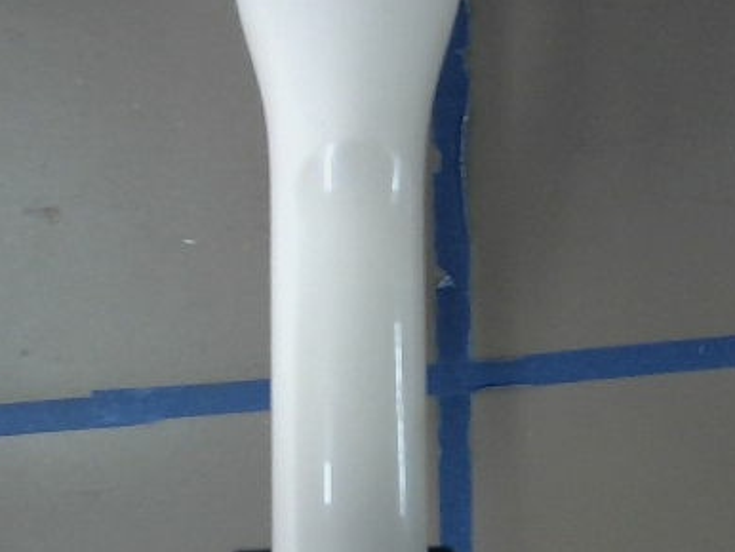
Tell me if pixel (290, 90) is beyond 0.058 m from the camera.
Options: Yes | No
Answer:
Yes
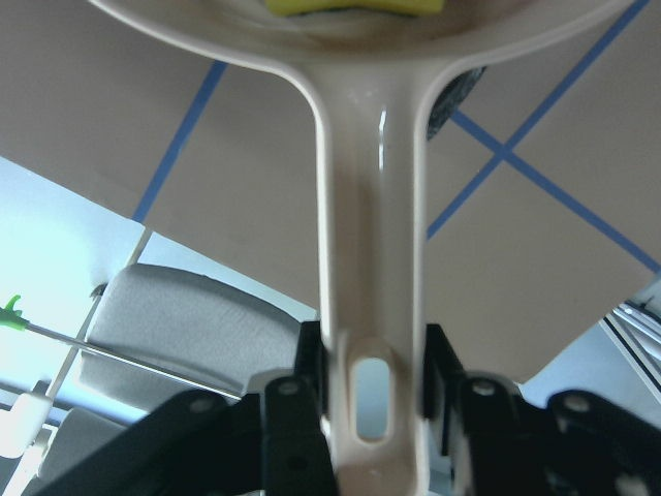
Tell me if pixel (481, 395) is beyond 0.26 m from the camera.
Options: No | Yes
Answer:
No
